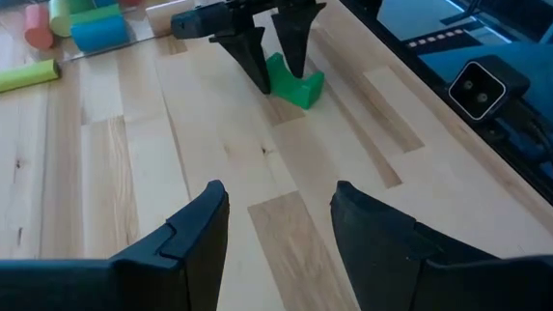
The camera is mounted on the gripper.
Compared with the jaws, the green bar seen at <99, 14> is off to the left.
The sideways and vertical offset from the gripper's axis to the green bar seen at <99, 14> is 0.20 m left and 0.08 m up.
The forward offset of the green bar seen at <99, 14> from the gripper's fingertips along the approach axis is 0.32 m.
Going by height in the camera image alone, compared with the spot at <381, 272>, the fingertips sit higher.
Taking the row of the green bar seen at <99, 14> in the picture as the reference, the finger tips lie below it.
